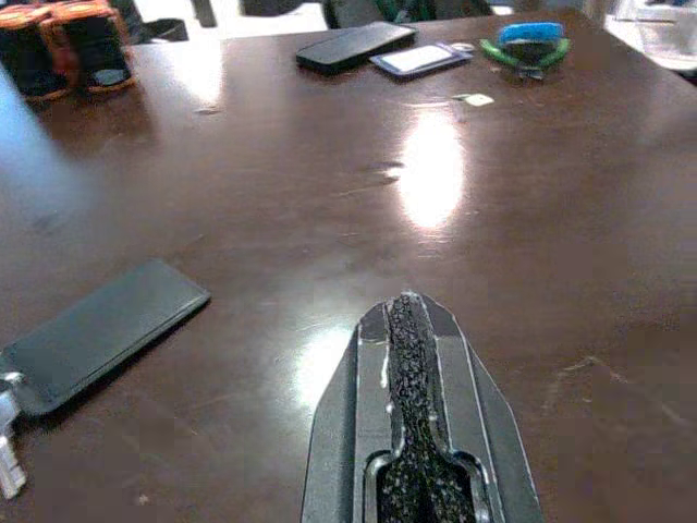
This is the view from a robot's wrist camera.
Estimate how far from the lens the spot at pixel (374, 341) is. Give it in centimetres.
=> 9
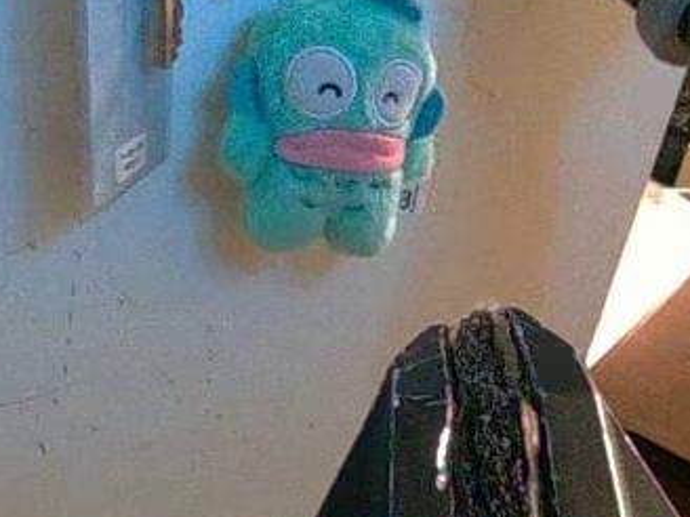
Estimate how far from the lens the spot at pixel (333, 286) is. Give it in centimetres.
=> 30
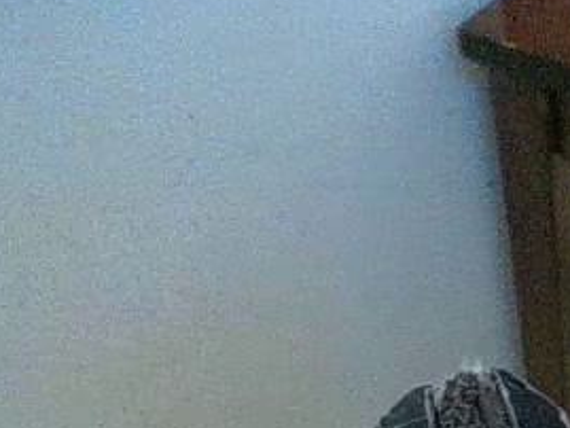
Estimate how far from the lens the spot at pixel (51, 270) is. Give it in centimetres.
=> 47
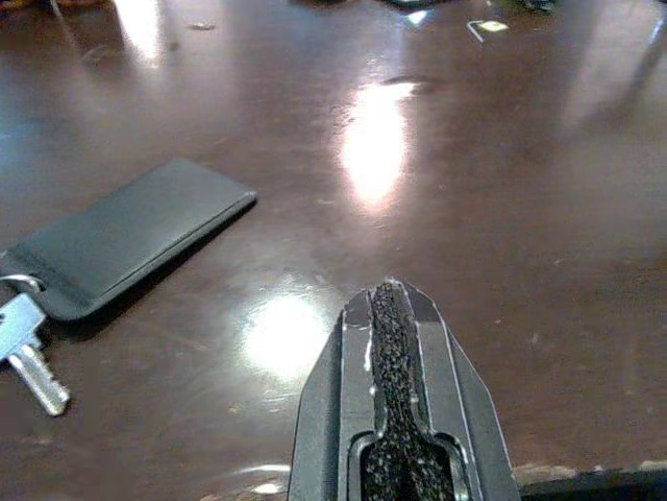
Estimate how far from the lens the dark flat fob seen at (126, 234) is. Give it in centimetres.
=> 19
